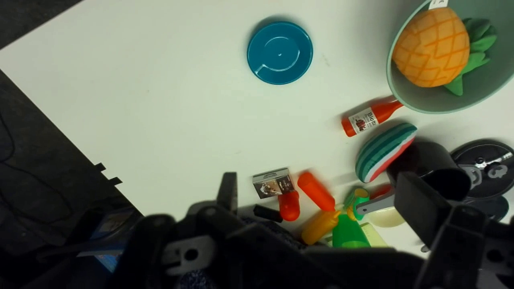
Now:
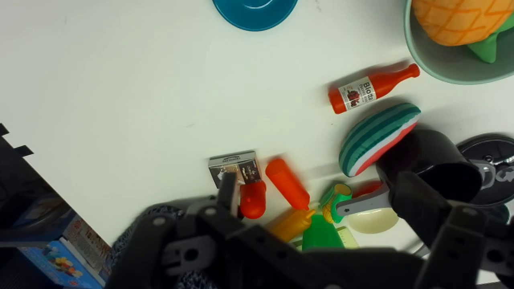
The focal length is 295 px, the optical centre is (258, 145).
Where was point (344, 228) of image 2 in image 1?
[367, 224]
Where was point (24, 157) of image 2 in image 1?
[115, 185]
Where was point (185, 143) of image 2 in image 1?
[234, 166]
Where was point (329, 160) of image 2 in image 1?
[348, 170]
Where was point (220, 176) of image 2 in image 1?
[262, 190]
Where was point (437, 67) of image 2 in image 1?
[417, 103]
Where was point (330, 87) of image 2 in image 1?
[342, 116]
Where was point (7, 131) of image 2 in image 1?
[104, 168]
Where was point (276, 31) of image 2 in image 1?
[297, 82]
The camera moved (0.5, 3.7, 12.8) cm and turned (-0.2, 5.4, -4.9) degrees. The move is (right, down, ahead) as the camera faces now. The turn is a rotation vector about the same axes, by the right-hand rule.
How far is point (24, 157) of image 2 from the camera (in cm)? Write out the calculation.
Match in image 1: (115, 185)
Lens distortion: small
Corrected for the turn = (115, 185) rotated by (0.2, -5.4, 4.9) degrees = (76, 172)
Parallax in x = 76 - 24 = 52 px
Pixels from centre = 76 - 258 = -182 px
Depth = (focal length * move right - pixels from centre * move ahead) / parallax = (295 * 0.5 - (-182) * 12.8) / 52 = (147.5 - (-2329.6)) / 52 = 2477.1 / 52 = 47.6 cm
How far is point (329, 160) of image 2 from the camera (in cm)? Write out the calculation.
Match in image 1: (348, 170)
Lens distortion: small
Corrected for the turn = (348, 170) rotated by (0.2, -5.4, 4.9) degrees = (316, 175)
Parallax in y = 175 - 160 = 15 px
Pixels from centre = 175 - 145 = 30 px
Depth = (focal length * move down - pixels from centre * move ahead) / parallax = (295 * 3.7 - 30 * 12.8) / 15 = (1091.5 - 384) / 15 = 707.5 / 15 = 47.2 cm
